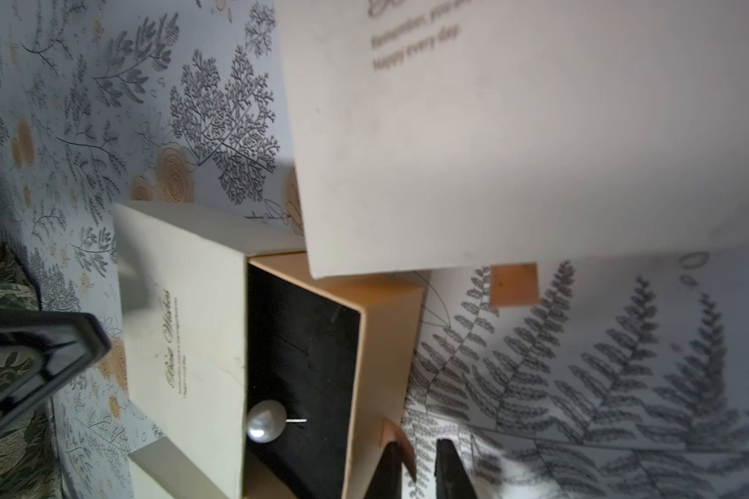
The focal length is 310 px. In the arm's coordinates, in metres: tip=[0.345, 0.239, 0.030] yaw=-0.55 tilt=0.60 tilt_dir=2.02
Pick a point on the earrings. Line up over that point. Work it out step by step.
Earrings: at (265, 427)
Spot straight below the gripper: (439, 430)
Error right in the picture ~ -0.056 m
Error up in the picture ~ -0.002 m
Picture right, in the arm's axes = (cos(yaw), sin(yaw)) = (cos(-0.55), sin(-0.55)) = (0.853, -0.523)
Picture up, in the arm's axes = (-sin(yaw), cos(yaw)) = (0.523, 0.853)
Move = error right * picture right + error up * picture up = -0.056 * (0.853, -0.523) + (-0.002) * (0.523, 0.853) = (-0.049, 0.028) m
Target = tip + move = (0.345, 0.239) + (-0.049, 0.028) = (0.296, 0.267) m
Distance to move = sqrt((-0.049)**2 + 0.028**2) = 0.056 m
Lined up to begin with (within 0.02 m)? 0.056 >= 0.02, so no
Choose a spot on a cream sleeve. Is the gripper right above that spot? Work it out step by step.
Cream sleeve: at (182, 337)
Spot straight below the gripper: (439, 430)
Error right in the picture ~ -0.093 m
Error up in the picture ~ 0.026 m
Picture right, in the arm's axes = (cos(yaw), sin(yaw)) = (cos(-0.55), sin(-0.55)) = (0.853, -0.523)
Picture up, in the arm's axes = (-sin(yaw), cos(yaw)) = (0.523, 0.853)
Move = error right * picture right + error up * picture up = -0.093 * (0.853, -0.523) + 0.026 * (0.523, 0.853) = (-0.066, 0.071) m
Target = tip + move = (0.345, 0.239) + (-0.066, 0.071) = (0.279, 0.310) m
Distance to move = sqrt((-0.066)**2 + 0.071**2) = 0.097 m
Lined up (within 0.02 m)? 0.097 >= 0.02, so no
